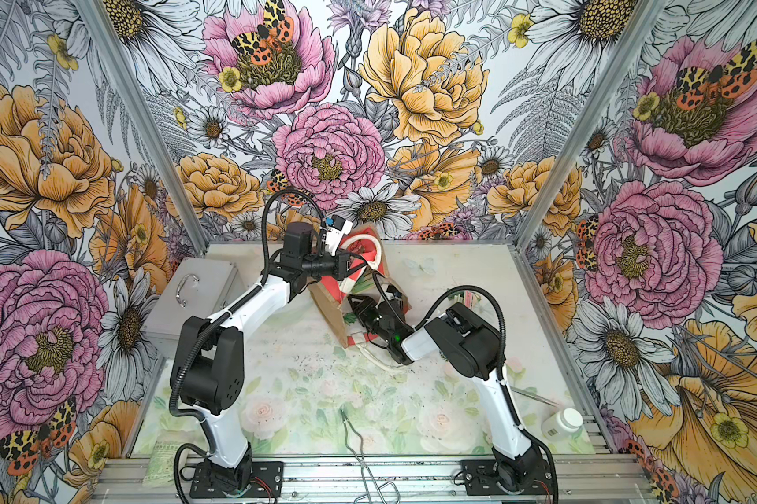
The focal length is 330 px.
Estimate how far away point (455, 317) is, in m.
0.685
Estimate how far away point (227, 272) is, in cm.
94.6
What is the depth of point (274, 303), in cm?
62.8
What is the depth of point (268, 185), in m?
1.088
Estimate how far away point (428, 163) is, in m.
1.035
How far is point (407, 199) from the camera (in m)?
1.126
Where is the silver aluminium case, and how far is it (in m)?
(214, 284), 0.914 m
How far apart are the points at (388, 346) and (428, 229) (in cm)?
55.1
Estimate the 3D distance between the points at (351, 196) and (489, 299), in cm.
63.8
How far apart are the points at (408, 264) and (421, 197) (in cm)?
23.0
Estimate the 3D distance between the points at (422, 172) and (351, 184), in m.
0.227
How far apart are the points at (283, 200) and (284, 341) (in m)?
0.473
